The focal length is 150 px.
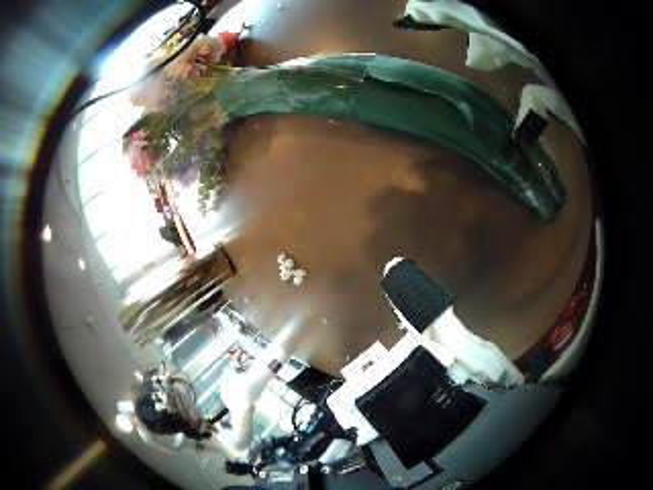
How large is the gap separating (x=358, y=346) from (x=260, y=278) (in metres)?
0.207

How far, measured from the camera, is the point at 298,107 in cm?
8.7

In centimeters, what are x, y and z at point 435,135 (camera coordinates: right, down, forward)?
(6.8, -6.3, 6.7)

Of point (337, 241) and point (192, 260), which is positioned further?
point (192, 260)

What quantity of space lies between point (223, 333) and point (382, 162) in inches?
226.66

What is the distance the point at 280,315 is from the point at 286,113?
0.341m

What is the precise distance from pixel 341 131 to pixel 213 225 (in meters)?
0.324

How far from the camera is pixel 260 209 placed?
0.182 meters

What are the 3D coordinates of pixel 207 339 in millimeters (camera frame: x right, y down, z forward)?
(-3646, 3134, 3604)

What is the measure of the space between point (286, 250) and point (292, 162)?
104 mm

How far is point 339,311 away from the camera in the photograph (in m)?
0.192

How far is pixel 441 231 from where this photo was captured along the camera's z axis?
0.303 ft

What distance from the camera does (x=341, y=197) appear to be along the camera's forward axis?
122 mm

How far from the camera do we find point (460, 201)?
77 millimetres

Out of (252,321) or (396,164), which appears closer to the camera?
(396,164)

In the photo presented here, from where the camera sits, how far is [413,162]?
84 mm

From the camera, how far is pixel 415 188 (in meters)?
0.091

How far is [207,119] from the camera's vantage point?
0.344 ft

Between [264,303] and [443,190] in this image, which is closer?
[443,190]

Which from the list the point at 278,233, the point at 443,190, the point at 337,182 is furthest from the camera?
the point at 278,233

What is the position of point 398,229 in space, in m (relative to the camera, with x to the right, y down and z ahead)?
(0.058, -0.009, 0.109)

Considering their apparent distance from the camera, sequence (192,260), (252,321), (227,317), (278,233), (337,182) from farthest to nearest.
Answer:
(227,317) → (252,321) → (192,260) → (278,233) → (337,182)

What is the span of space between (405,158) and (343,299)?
156 mm
